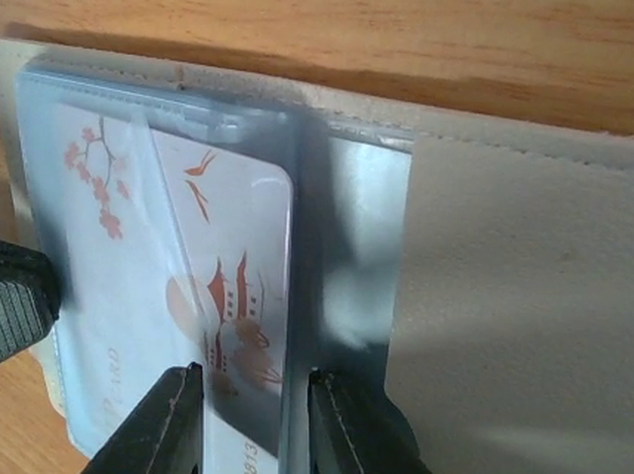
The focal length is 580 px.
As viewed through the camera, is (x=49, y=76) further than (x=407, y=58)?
Yes

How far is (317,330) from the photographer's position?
0.305 feet

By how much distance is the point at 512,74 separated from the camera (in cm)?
6.7

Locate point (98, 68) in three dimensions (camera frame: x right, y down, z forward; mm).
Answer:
(-41, -32, 104)

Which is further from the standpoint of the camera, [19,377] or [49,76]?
[19,377]

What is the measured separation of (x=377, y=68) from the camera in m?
0.076

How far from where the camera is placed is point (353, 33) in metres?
0.076

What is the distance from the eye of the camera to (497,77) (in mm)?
68

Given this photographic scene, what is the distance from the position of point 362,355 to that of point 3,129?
102 mm

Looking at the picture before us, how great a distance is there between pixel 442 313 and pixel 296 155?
29mm

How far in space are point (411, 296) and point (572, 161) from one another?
27mm

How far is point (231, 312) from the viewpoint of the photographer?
0.309ft

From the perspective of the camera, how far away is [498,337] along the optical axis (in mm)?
77

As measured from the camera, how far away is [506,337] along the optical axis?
76 millimetres

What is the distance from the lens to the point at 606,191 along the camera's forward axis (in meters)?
0.066

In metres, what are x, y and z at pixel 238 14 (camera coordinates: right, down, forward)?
(-0.012, -0.034, 0.085)

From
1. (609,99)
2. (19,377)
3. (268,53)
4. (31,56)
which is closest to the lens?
(609,99)

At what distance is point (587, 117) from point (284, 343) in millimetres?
51

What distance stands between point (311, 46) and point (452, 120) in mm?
23

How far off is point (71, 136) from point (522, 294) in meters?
0.081

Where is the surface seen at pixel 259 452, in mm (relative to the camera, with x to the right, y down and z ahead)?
(-10, 37, 102)

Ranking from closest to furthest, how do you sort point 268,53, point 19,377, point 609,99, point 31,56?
point 609,99 → point 268,53 → point 31,56 → point 19,377
